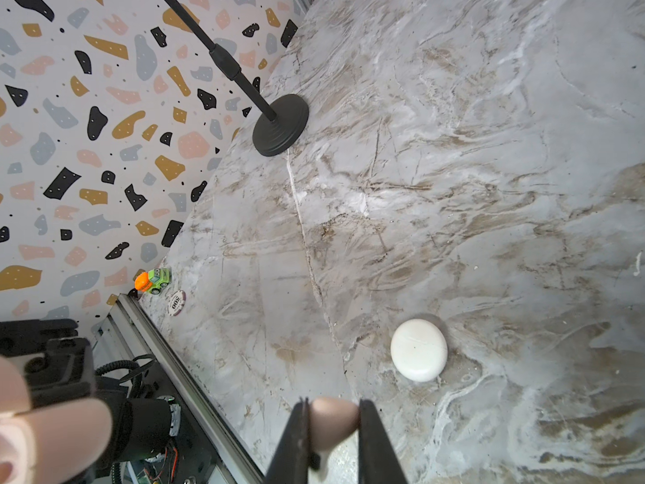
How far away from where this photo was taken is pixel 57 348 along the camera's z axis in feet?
0.576

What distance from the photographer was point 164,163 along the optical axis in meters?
0.614

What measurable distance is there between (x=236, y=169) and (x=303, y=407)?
53.6cm

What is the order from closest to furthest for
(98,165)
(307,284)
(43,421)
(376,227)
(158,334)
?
(43,421)
(376,227)
(307,284)
(158,334)
(98,165)

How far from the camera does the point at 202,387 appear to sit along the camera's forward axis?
0.408 m

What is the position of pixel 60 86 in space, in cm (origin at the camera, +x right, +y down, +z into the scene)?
(-40.6, -22.6, 48.7)

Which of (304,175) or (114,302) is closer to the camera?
(304,175)

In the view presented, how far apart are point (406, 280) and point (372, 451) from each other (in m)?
0.251

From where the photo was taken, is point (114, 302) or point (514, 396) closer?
point (514, 396)

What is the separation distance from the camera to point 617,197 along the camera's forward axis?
24.0cm

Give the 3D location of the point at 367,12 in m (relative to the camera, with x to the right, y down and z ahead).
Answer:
(0.082, -0.383, 0.538)

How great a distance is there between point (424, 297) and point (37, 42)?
630 millimetres

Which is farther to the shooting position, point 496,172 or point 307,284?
point 307,284

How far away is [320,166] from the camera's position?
0.449 metres

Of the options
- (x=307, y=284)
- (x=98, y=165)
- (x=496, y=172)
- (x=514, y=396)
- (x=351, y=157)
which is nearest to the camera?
(x=514, y=396)

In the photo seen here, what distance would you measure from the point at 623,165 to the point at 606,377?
164 mm

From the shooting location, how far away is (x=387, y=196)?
36.4cm

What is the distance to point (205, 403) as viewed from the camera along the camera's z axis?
395mm

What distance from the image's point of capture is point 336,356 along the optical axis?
32.0 cm

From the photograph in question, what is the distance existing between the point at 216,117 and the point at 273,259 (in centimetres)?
38.7

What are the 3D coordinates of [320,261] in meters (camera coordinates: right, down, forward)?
(-0.002, 0.023, 0.380)

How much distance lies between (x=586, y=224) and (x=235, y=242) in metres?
0.434

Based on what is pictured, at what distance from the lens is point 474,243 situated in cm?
28.7
